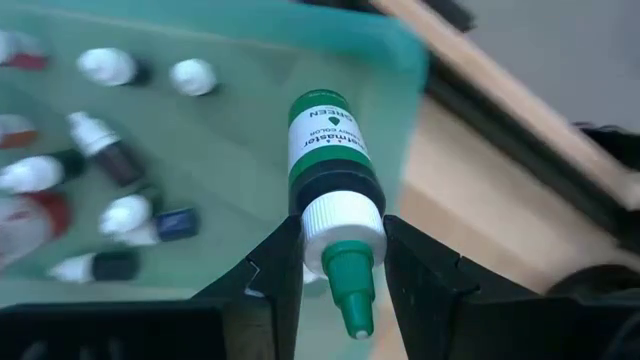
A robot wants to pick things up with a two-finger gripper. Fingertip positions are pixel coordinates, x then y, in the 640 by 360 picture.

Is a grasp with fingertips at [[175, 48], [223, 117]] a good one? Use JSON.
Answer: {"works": true}

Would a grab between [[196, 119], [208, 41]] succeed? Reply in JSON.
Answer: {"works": true}

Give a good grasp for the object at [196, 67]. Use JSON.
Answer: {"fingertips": [[198, 114], [210, 47]]}

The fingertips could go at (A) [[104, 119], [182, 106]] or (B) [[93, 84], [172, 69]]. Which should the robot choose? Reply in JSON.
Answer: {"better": "B", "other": "misses"}

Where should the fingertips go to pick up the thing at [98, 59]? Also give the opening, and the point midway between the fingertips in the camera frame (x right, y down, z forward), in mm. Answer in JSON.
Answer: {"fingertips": [[121, 24], [139, 116]], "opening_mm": 49, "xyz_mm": [-106, -60, 181]}

